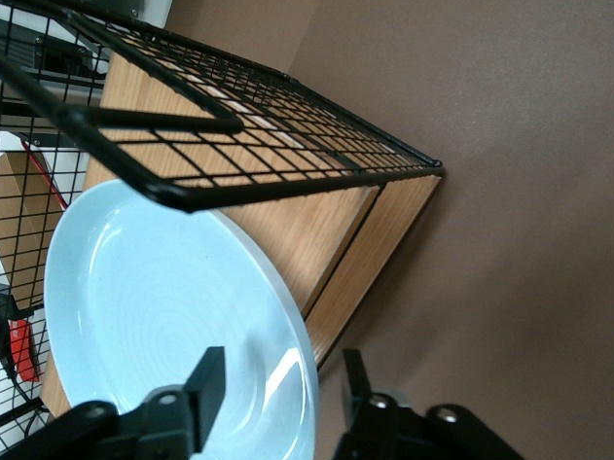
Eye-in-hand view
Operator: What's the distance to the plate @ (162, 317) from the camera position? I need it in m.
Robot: It's 0.200 m away.
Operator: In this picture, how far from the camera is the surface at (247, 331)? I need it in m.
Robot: About 0.170 m.
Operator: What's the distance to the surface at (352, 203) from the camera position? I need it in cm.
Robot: 14.6 cm or so.
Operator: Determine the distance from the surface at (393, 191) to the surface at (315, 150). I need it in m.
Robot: Approximately 0.109 m.
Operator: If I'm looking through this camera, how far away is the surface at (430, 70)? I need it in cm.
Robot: That's 27.1 cm.
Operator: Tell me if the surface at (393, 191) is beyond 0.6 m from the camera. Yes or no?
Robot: No
